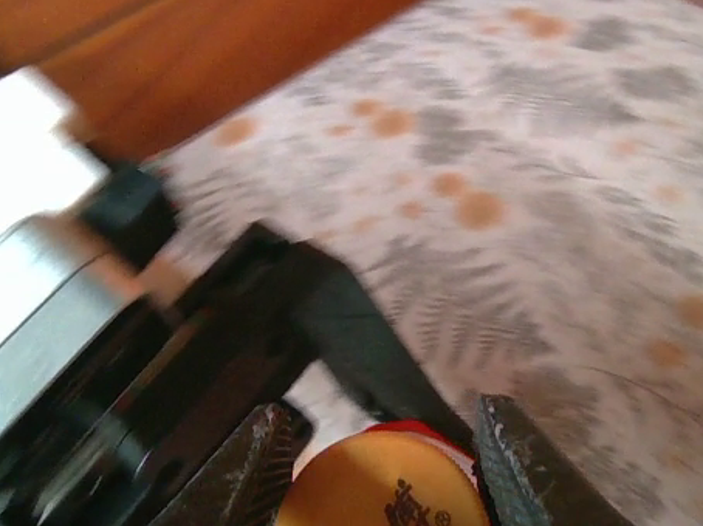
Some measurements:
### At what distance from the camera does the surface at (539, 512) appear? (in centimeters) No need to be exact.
6 centimeters

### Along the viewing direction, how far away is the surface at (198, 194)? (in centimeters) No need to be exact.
59 centimeters

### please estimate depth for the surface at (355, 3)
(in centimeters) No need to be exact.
73 centimeters

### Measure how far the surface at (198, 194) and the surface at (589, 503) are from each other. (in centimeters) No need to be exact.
57 centimeters

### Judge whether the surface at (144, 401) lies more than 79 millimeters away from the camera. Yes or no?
Yes

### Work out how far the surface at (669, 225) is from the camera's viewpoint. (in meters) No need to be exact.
0.43 meters

